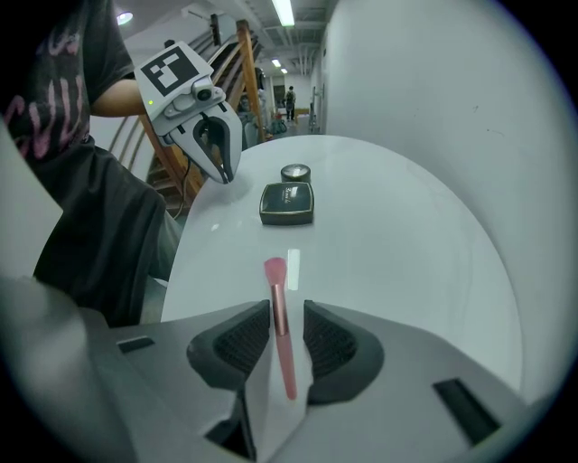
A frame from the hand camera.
Q1. How far back from the lens is the slim pink makeup brush, in inches? A rough figure will do.
A1. 4

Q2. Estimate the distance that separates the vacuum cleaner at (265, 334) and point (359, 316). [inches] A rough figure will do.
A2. Not in frame.

